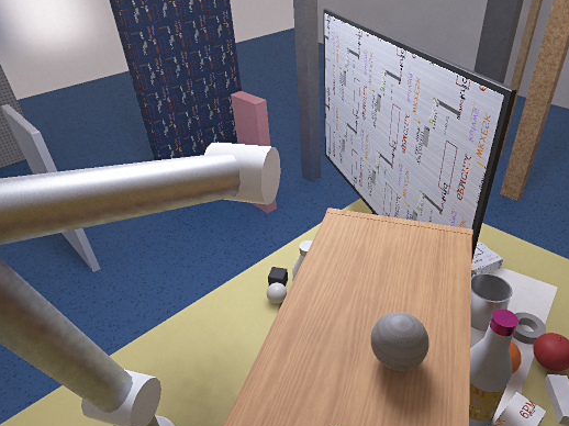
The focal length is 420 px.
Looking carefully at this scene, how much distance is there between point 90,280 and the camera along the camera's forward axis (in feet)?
6.422

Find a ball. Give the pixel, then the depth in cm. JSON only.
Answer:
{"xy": [399, 340], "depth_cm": 29.2}

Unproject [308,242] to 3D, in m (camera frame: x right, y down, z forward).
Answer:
(0.042, 0.052, 0.741)

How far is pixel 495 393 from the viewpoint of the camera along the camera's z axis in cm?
56.1

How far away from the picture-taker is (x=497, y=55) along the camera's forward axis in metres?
2.350

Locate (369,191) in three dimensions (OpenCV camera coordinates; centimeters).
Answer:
(19.1, -4.8, 93.6)

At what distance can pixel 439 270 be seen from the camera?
1.312ft

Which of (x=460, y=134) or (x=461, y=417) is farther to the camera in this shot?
(x=460, y=134)

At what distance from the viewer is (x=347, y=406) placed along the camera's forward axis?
29.5 cm

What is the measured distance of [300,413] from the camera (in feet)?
0.964

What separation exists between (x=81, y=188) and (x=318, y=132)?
2.121 meters

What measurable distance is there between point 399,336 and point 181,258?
1.844 m

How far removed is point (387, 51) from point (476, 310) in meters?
0.494

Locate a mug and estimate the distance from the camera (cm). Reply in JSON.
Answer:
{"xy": [488, 291], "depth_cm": 81.0}

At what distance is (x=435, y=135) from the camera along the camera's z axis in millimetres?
646

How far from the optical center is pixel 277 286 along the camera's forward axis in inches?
33.74

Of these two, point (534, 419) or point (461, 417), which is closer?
point (461, 417)

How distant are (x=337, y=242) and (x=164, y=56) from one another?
6.968 ft
